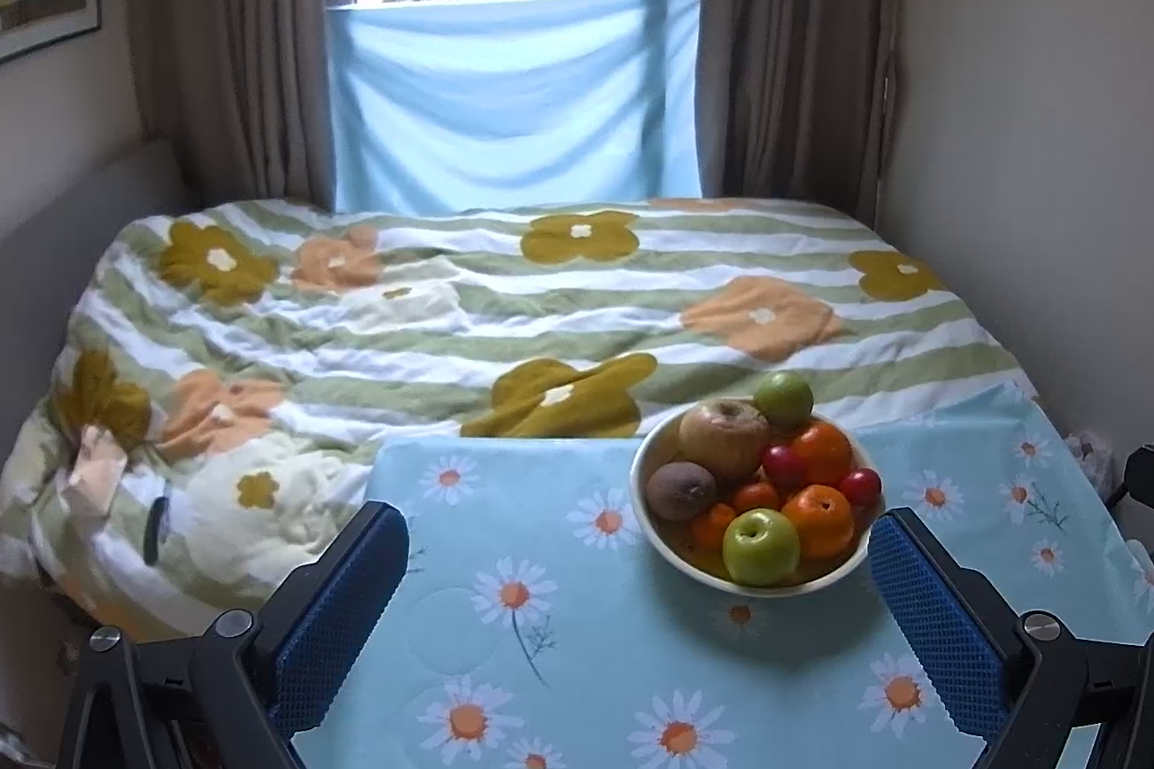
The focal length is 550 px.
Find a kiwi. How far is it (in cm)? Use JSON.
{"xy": [680, 492], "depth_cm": 37.5}
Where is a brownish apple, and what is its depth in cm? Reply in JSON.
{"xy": [724, 437], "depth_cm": 40.3}
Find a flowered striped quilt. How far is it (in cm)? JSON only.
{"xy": [467, 305], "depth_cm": 100.4}
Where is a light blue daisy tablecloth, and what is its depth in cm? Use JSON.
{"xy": [645, 739], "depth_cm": 27.5}
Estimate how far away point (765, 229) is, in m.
1.280
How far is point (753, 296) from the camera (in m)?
1.032
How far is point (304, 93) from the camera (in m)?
1.202
